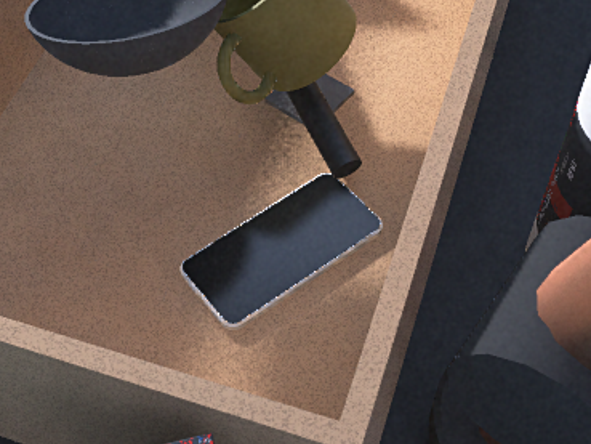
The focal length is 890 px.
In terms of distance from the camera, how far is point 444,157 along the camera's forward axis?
50.7 centimetres

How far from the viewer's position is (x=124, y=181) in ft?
2.34

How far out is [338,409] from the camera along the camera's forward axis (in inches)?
23.49

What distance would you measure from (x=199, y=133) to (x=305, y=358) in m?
0.23

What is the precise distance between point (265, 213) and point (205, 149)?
8.9 centimetres

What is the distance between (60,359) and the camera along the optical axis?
43.5cm

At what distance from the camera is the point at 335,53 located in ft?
2.17

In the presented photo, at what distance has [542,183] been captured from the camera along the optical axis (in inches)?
27.95

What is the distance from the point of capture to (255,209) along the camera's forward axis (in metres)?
0.70

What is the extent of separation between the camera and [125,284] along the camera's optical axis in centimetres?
65.7

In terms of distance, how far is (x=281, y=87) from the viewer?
0.68m

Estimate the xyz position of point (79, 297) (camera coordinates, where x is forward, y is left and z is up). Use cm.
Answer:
(65.0, 16.1, -5.6)

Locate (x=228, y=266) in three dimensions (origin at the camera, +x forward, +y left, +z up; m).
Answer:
(0.655, 0.050, -0.033)

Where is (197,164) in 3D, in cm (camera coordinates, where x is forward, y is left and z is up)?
(72.3, 8.0, 4.7)
